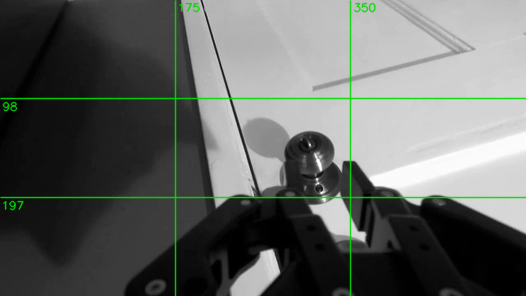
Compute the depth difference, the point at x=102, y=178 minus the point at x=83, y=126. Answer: -7.7 centimetres.
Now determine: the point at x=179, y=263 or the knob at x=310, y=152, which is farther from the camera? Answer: The knob at x=310, y=152.
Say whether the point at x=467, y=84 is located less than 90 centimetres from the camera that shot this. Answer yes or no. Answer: Yes.
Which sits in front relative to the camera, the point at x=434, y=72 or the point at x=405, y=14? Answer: The point at x=434, y=72.
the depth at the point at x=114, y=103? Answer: 50.8 centimetres.
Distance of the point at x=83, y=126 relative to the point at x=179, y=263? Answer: 47.6 centimetres.
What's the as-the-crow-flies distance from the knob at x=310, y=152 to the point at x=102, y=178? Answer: 28.1 centimetres.
